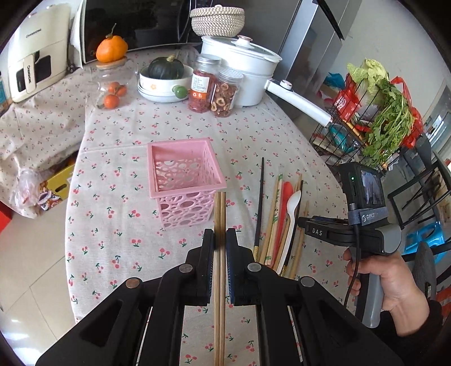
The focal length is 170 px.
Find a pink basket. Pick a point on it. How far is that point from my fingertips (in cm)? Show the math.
Where the fingertips would meet: pixel (220, 235), depth ≈ 13.1 cm
Pink basket: pixel (185, 176), depth ≈ 25.5 cm
Forward = object depth − fingertip depth = 25.5 − 13.1 = 12.4 cm
Right of the fingertips ≈ -5.2 cm
Down from the fingertips ≈ -5.6 cm
Total distance = √(forward² + right² + down²) = √(12.4² + (-5.2)² + (-5.6)²) = 14.6 cm
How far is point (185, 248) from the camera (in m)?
0.230
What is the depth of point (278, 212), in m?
0.285
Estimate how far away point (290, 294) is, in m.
0.064
